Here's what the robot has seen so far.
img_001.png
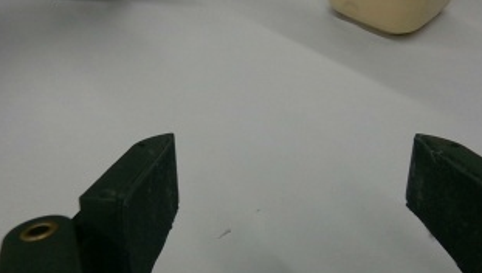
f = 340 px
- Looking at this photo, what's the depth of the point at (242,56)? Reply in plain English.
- The point at (242,56) sits about 9.8 inches away.
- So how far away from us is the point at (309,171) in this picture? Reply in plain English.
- That's 6.9 inches.
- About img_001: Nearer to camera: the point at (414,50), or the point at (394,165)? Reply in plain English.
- Going with the point at (394,165).
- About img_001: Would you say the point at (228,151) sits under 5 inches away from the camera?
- Nope
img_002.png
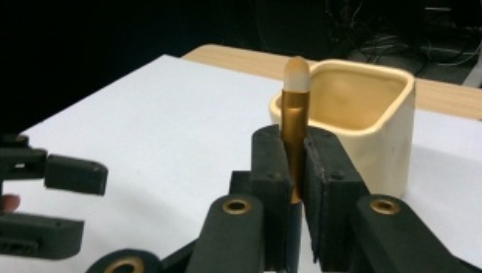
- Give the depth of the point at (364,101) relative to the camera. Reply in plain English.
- I'd estimate 10.3 inches.
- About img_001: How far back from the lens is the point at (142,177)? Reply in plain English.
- 3.0 inches, roughly.
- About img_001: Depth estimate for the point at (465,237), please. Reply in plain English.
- I'd estimate 2.9 inches.
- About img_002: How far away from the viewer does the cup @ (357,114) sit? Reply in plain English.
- Depth: 10.8 inches.
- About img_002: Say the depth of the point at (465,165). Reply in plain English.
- 11.2 inches, roughly.
